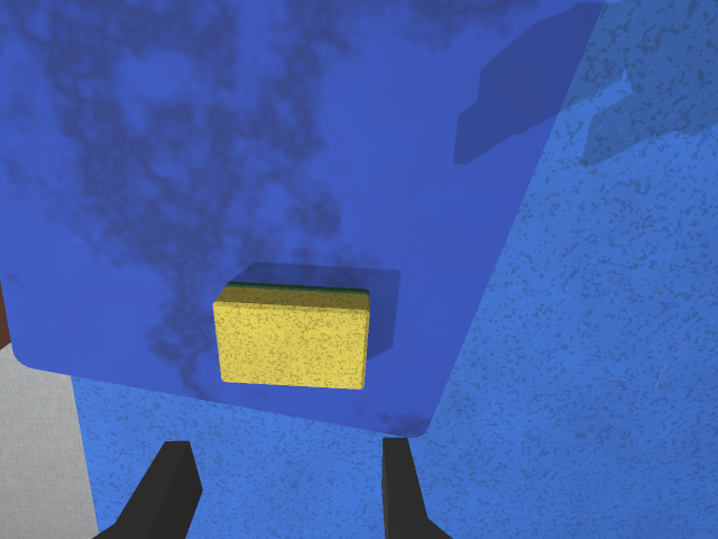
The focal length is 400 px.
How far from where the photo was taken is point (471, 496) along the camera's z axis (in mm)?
329

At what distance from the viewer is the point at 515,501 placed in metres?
0.330

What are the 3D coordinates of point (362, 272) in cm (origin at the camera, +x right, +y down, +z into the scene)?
(0.2, 0.2, 24.3)

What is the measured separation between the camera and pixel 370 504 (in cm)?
33.5

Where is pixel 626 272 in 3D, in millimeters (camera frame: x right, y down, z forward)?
(161, 2, 240)

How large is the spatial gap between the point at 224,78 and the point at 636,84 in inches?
8.04

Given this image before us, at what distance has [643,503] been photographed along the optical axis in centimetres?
32.8

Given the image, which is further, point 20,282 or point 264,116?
point 20,282

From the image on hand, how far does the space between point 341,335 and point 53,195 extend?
0.182 metres

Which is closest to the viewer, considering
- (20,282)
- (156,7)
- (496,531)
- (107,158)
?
(156,7)

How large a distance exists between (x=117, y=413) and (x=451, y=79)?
12.56 inches

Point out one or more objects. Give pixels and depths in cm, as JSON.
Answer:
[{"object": "sponge", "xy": [292, 335], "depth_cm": 23.0}]

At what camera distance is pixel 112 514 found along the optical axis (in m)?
0.348

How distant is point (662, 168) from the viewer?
0.214 m

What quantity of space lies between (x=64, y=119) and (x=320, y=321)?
0.172 m

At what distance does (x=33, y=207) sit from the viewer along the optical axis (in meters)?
0.229

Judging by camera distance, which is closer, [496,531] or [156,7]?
[156,7]

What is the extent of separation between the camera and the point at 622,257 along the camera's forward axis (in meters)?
0.236
